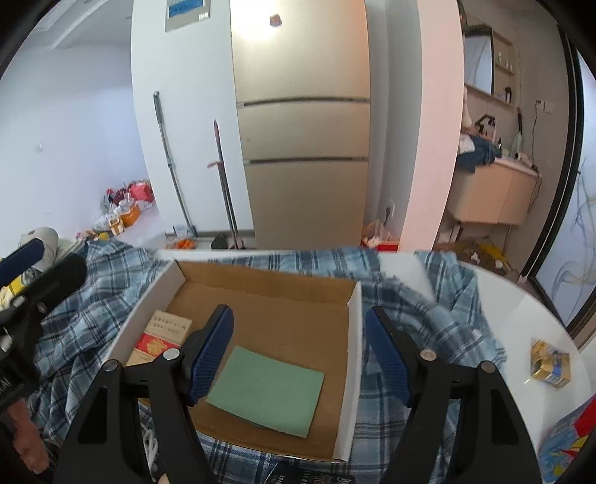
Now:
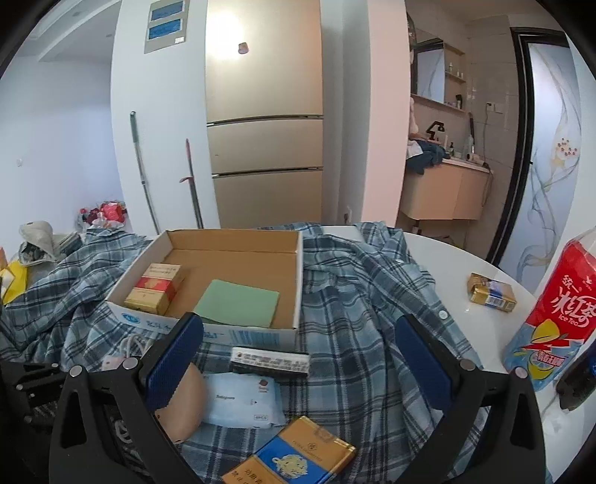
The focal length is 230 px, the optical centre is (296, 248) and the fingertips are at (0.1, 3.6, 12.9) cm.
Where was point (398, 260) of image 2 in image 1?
[474, 332]
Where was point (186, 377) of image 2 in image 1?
out of view
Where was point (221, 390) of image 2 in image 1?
out of view
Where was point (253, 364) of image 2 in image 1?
out of view
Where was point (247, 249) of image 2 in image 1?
[283, 294]
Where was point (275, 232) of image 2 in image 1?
[324, 277]
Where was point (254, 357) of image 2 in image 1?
out of view
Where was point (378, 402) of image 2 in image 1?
out of view
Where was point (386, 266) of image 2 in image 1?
[463, 346]
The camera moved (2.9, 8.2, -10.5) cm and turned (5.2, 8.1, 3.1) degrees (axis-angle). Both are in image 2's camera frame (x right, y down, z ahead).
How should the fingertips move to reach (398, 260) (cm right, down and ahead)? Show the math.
Same point in image 1: (474, 332)
Lens distortion: too large to triangulate
Depth: about 29.9 cm
Right of the camera: about 14.2 cm
Down from the camera: about 1.7 cm
From the fingertips = (right, down, depth) - fingertips = (14.2, 1.7, 29.9) - (0.1, 3.6, 12.9) = (14.1, -1.9, 17.0) cm
Between the fingers? no
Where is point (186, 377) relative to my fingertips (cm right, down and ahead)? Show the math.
Same point in image 1: out of view, so can't triangulate
Depth: about 14.2 cm
Right of the camera: about -8.6 cm
Down from the camera: about 10.0 cm
From the fingertips = (right, down, depth) - fingertips = (-8.6, 10.0, 14.2) - (0.1, 3.6, 12.9) = (-8.7, 6.4, 1.3) cm
Between the fingers? no
